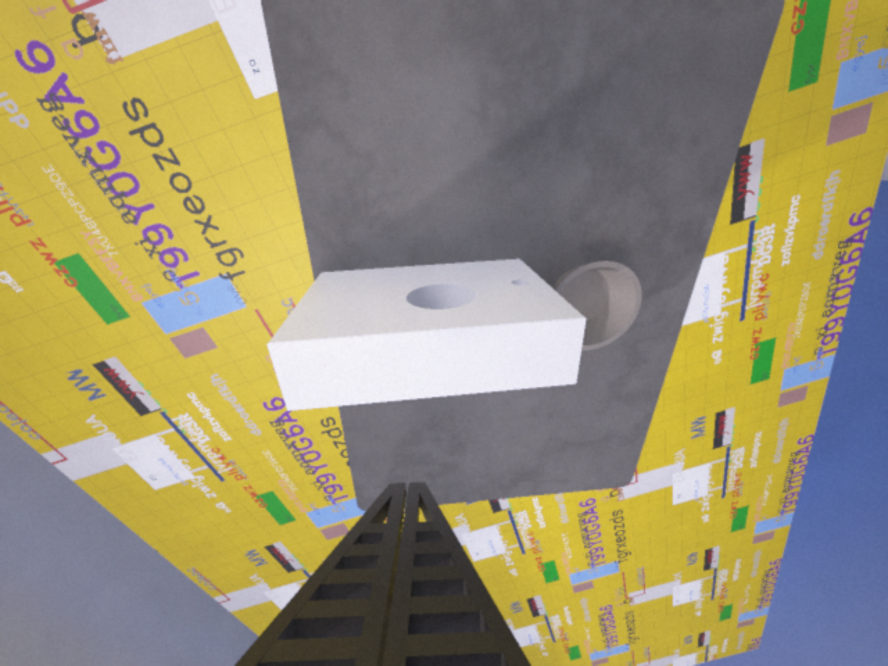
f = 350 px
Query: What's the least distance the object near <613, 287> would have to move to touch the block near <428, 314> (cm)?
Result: 1.4 cm.
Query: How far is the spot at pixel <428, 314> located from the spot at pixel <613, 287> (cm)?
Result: 17.3 cm.
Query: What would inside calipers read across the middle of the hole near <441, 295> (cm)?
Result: 4.2 cm.
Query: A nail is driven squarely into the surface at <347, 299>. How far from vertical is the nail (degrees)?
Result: 90°.
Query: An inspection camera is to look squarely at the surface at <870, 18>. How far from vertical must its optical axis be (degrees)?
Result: 0°.
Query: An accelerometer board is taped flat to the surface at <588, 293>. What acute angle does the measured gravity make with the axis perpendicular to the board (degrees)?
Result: 0°.
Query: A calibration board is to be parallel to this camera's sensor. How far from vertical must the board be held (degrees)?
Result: 63°.
